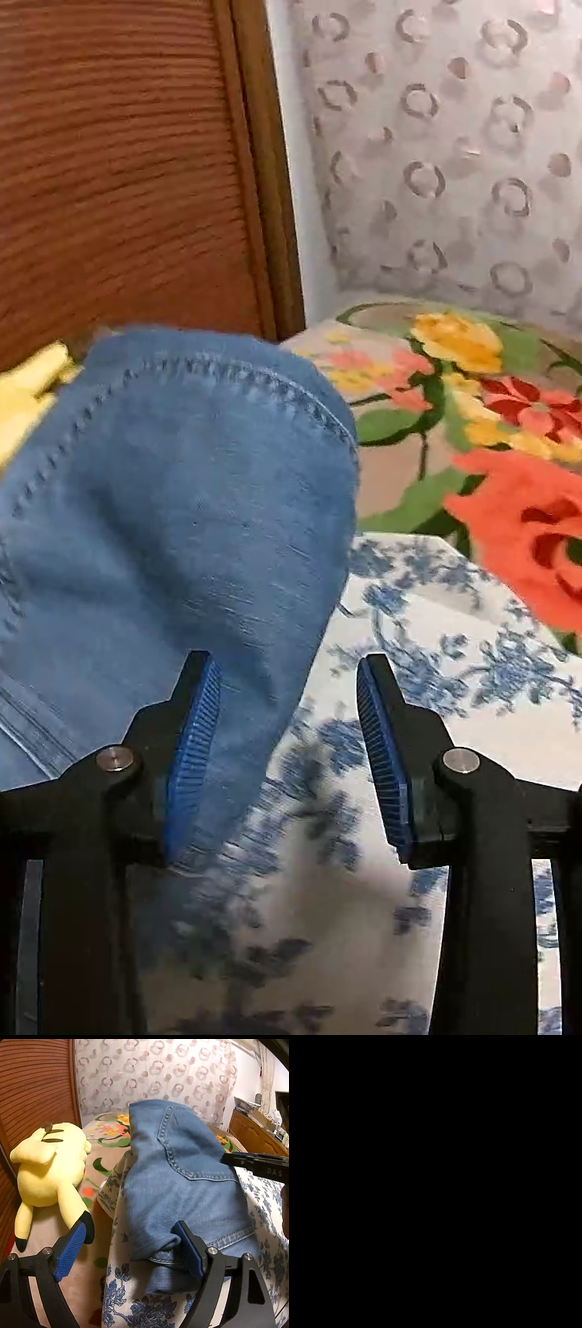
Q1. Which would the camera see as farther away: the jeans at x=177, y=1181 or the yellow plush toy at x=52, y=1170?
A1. That would be the yellow plush toy.

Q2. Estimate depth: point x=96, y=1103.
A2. The depth is 1.516m.

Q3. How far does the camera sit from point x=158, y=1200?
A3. About 0.124m.

